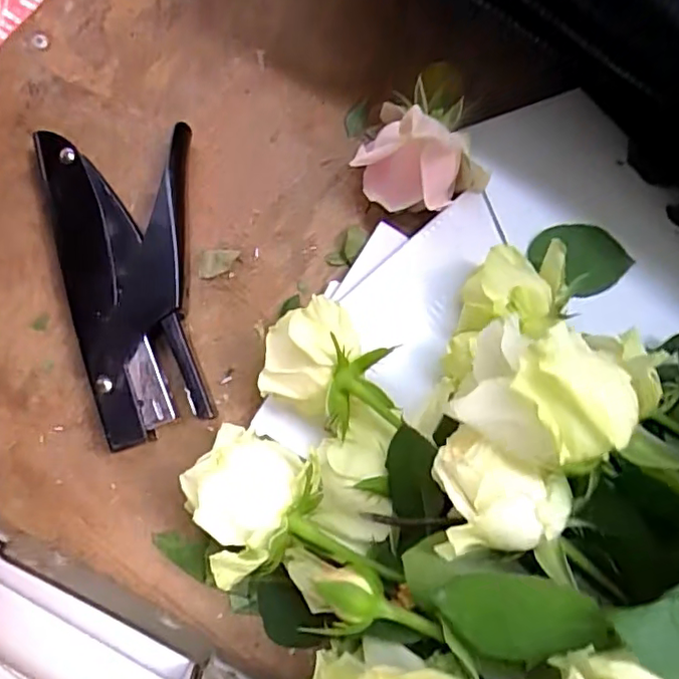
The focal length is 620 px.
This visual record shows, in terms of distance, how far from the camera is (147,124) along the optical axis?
314 millimetres

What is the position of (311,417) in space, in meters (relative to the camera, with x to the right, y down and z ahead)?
(-0.013, 0.036, 0.288)

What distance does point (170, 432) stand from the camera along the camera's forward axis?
300mm

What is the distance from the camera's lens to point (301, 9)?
31.5cm

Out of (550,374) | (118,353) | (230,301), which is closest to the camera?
(550,374)

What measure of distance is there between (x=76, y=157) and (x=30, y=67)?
0.072 m

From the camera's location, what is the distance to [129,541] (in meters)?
0.291

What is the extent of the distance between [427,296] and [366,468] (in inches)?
3.64

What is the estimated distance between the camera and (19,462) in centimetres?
29.2

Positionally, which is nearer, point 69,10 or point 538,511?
point 538,511

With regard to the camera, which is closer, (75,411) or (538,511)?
(538,511)

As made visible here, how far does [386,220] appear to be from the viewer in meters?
0.311

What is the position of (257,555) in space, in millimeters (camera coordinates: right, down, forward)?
(-33, 87, 246)

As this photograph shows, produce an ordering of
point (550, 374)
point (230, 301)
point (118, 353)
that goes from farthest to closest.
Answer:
point (230, 301) > point (118, 353) > point (550, 374)

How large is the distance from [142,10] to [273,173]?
11.0cm

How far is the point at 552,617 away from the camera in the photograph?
0.177 m

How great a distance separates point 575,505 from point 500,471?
3.0 centimetres

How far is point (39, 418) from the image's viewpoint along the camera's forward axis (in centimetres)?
29.5

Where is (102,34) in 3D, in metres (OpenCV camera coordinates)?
(-0.123, -0.158, 0.319)

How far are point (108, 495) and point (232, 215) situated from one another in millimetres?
150

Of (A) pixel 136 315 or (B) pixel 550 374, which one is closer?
(B) pixel 550 374

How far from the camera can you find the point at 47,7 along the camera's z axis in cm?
32.7

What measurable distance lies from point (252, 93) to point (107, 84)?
0.074 meters
